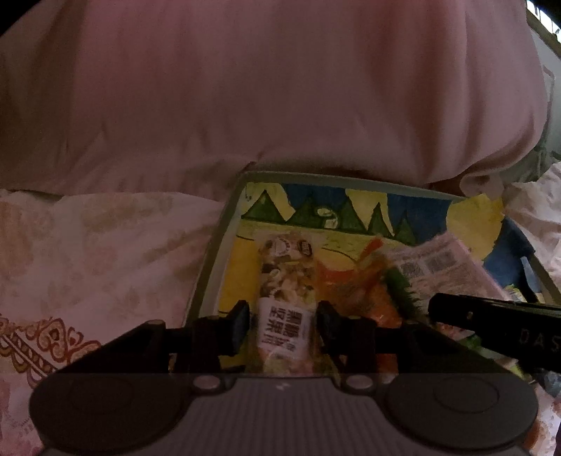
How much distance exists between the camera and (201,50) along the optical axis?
293 mm

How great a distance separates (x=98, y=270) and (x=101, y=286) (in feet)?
0.077

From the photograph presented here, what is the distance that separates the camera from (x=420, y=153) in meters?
0.338

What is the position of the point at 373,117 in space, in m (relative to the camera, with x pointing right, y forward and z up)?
(0.133, 0.335, 0.186)

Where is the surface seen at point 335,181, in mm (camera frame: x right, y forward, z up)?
(61, 294, 73)

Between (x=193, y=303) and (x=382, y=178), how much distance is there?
1.036 feet

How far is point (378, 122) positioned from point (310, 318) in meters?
0.319

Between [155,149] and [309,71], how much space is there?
26.2 centimetres

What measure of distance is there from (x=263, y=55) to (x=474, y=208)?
370 millimetres

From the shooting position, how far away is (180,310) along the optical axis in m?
0.160

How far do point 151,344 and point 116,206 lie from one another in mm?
213

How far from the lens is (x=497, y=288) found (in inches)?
6.39

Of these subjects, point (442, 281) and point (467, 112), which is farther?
point (467, 112)

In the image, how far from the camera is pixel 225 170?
1.041 ft

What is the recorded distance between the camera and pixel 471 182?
0.361m

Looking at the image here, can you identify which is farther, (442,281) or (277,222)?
(277,222)

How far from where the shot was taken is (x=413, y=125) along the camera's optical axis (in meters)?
0.323

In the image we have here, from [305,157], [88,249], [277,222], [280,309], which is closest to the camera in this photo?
[280,309]

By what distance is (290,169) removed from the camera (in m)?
0.341

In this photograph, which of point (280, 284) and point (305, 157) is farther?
point (305, 157)

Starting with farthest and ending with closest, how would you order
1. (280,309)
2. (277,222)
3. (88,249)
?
1. (277,222)
2. (88,249)
3. (280,309)

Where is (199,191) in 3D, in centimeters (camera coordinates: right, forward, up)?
(-9.7, 28.6, 6.0)

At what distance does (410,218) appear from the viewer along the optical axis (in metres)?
0.289
